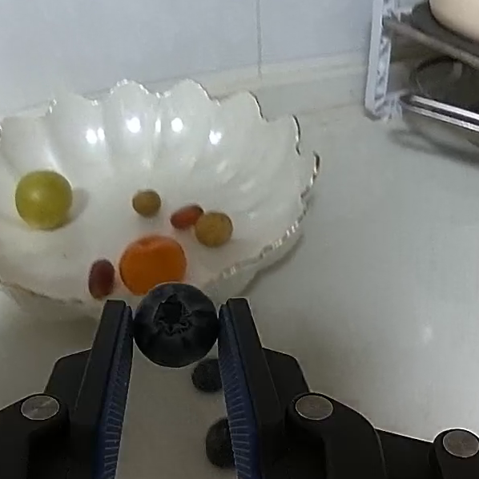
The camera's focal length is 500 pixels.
Q1. Measured side to side, is the yellow-green fruit at x=45, y=195 larger than 3 in?
A1. No

Q2. Depth estimate for the blueberry at x=174, y=325, please. No need to be exact.
A2. 5 in

Q3. What distance separates the yellow-green fruit at x=45, y=195 from the camera? No need to be exact.
A3. 15 in

Q4. Checking: how far is the blueberry at x=174, y=325 from the white scalloped bowl at x=187, y=145? No need to be exact.
A4. 14 in

